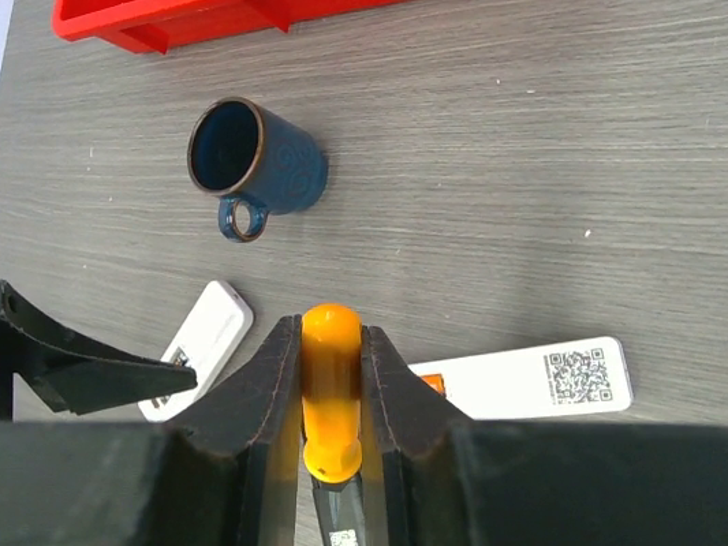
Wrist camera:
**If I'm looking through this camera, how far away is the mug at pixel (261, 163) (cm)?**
31.3 centimetres

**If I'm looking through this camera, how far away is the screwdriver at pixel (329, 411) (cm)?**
13.8 centimetres

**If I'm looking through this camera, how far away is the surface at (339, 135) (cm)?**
37.9 centimetres

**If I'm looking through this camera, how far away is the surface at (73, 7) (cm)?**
45.1 centimetres

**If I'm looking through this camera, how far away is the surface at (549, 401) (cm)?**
27.2 centimetres

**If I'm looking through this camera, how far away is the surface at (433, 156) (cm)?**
34.0 centimetres

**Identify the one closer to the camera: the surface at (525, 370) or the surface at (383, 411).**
the surface at (383, 411)

